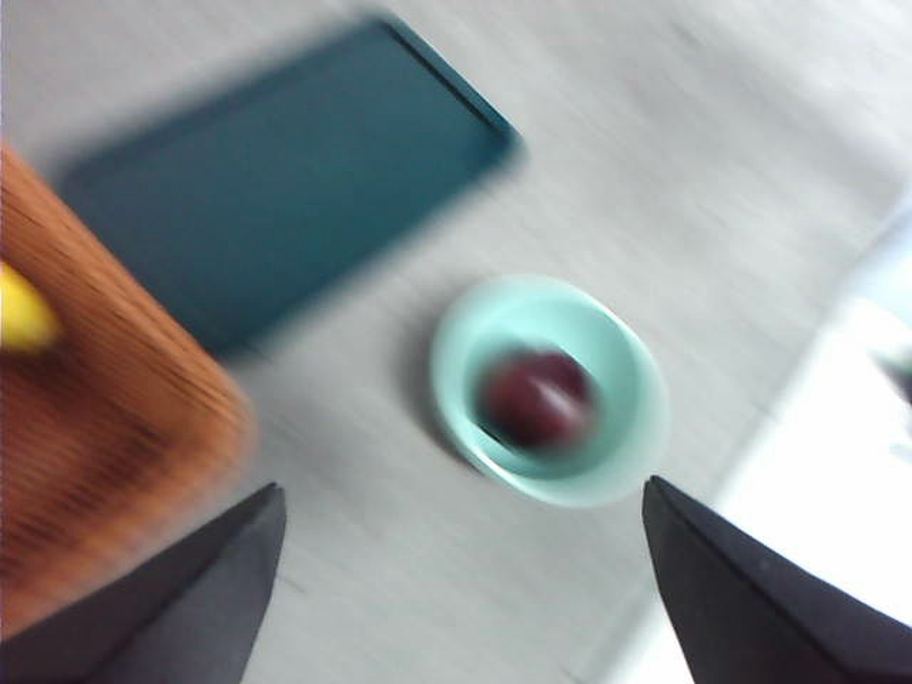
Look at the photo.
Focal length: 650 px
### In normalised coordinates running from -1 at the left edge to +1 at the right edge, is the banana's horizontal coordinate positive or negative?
negative

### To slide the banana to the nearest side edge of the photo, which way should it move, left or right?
left

